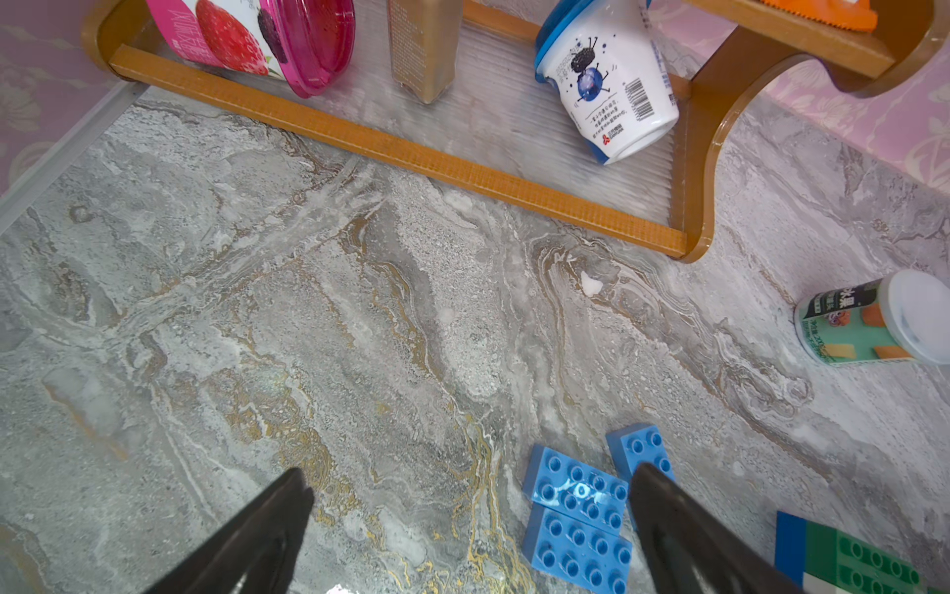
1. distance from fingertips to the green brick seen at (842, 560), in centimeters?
29.6 cm
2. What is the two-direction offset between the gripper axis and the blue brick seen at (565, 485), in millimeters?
61 mm right, 115 mm down
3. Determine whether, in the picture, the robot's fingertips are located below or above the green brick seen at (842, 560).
above
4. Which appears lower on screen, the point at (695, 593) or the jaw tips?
the point at (695, 593)
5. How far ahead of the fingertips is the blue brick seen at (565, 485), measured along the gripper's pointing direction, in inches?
3.1 in
